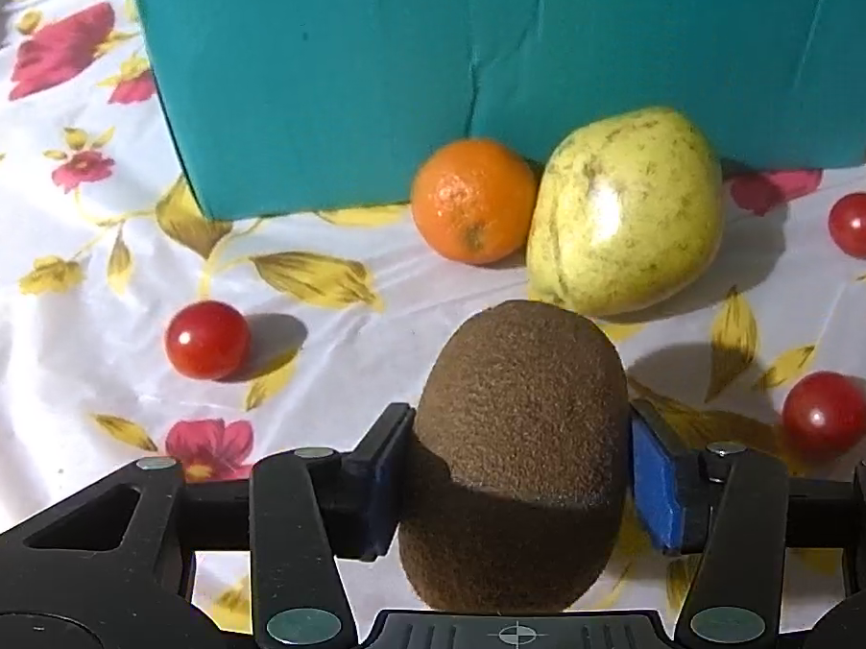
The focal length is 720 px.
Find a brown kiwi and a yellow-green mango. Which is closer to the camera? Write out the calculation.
Brown kiwi: at (517, 435), depth ≈ 11.9 cm
Yellow-green mango: at (624, 206), depth ≈ 20.5 cm
Comparison: 11.9 < 20.5
Answer: brown kiwi
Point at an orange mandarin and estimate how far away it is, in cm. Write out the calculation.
Location: (473, 199)
Edges: (458, 262), (486, 140)
Span in the image = √((486 - 458)² + (262 - 140)²) = 125 px
Real span ≈ 4.1 cm
Depth = focal length × real span / span in the image = 720 × 4.1 / 125 = 23.6 cm
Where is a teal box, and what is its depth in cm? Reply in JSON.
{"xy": [513, 60], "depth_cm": 22.7}
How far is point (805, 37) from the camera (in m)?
0.239
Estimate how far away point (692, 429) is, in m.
0.210
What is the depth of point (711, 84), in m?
0.248
